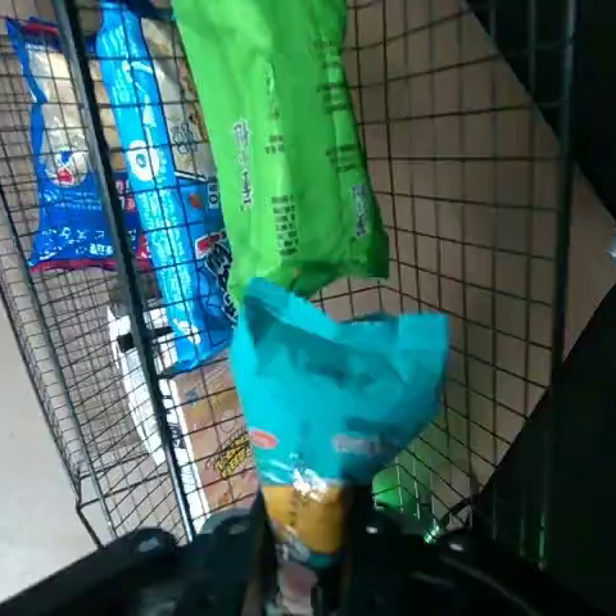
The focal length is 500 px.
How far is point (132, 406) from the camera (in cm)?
47.9
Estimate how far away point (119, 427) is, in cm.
51.6
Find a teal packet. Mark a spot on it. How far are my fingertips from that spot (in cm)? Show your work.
Where the fingertips would meet: pixel (321, 484), depth: about 15.6 cm
Teal packet: pixel (336, 394), depth: about 10.5 cm
Ahead = object depth - fingertip depth = 10.5 - 15.6 = -5.1 cm
Right of the fingertips: about 0.6 cm
Down from the fingertips: about -3.7 cm
Straight-line distance = sqrt(ahead^2 + right^2 + down^2) = sqrt((-5.1)^2 + 0.6^2 + (-3.7)^2) = 6.3 cm
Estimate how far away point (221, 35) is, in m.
0.195
